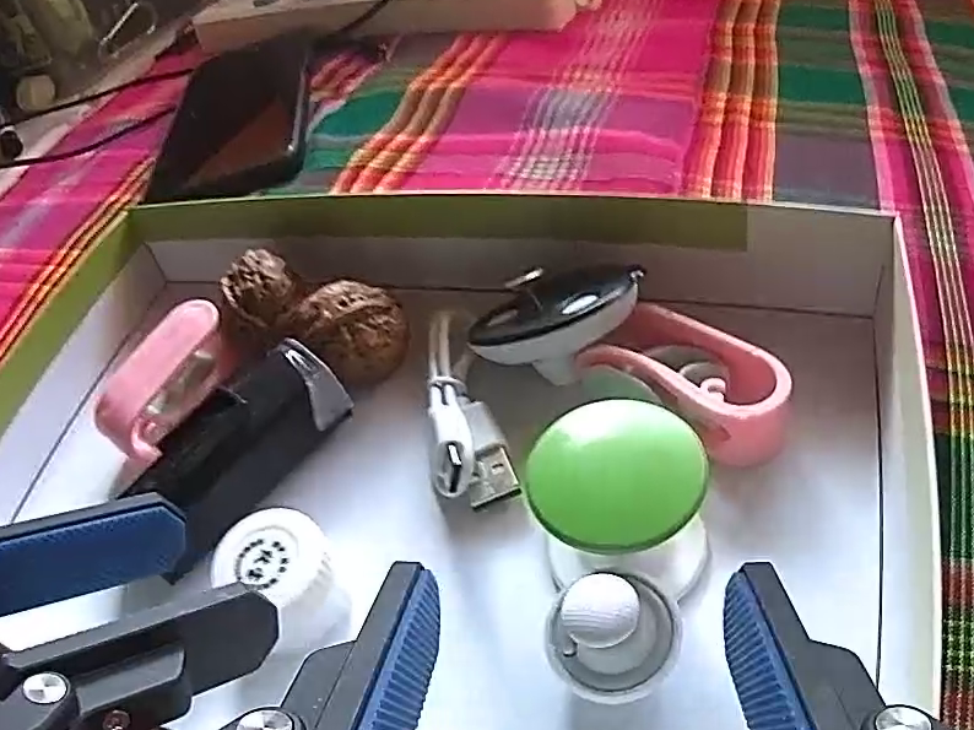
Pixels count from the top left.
Jaw opening for the green-topped button at pixel (616, 475)? No need to be exact. Say it as you would aloud.
three centimetres
